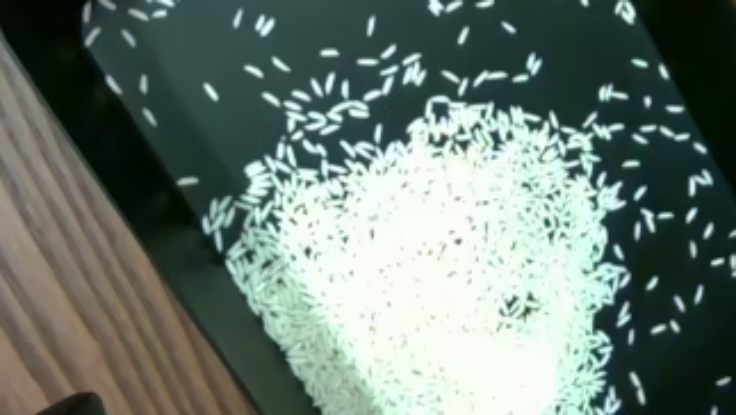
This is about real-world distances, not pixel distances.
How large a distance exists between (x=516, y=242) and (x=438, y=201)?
0.031 meters

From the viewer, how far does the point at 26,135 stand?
0.239 meters

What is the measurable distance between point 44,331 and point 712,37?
9.13 inches

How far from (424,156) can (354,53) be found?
0.041m

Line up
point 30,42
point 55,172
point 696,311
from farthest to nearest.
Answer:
point 696,311 > point 55,172 > point 30,42

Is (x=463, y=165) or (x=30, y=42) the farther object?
(x=463, y=165)

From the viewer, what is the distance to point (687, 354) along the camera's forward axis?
10.40 inches

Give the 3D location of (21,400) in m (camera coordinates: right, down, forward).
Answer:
(-0.104, 0.058, 0.246)

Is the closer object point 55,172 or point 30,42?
point 30,42

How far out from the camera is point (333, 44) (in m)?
0.242

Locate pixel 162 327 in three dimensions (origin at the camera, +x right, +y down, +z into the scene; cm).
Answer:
(-6.3, 3.7, 24.8)

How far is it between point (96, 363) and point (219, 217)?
59 millimetres

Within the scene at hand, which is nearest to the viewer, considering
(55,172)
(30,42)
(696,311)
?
(30,42)

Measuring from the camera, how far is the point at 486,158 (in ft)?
0.818

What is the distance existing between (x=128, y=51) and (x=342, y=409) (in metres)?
0.132

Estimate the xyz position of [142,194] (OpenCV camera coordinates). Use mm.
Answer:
(-65, -4, 228)

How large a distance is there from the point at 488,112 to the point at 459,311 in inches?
2.69

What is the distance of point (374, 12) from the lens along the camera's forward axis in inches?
9.55

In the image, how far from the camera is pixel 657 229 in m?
0.258

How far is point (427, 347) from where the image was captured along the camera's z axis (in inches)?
9.92

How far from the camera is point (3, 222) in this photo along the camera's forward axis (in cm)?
24.1

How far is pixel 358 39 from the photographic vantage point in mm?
243

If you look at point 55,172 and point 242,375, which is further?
point 55,172
